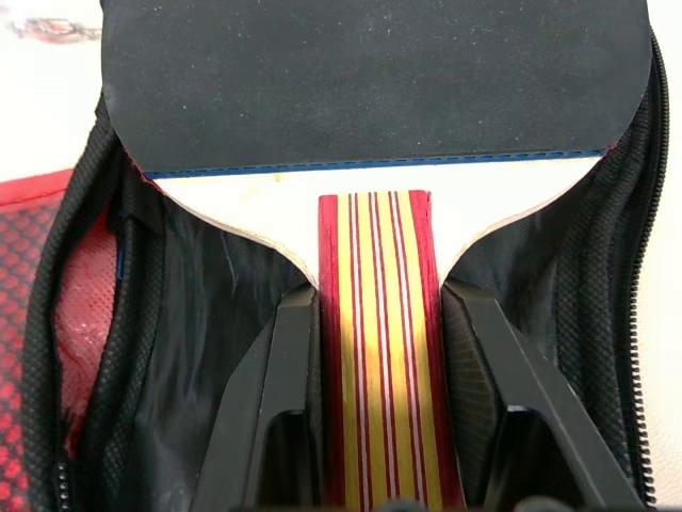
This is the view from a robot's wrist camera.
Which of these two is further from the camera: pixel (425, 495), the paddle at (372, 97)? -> the paddle at (372, 97)
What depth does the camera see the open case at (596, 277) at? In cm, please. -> 11.5 centimeters
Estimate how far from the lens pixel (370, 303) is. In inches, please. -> 3.3 inches
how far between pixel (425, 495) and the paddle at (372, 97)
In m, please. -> 0.092 meters
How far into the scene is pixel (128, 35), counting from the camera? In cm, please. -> 11.8 centimeters
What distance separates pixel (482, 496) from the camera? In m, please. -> 0.065 meters
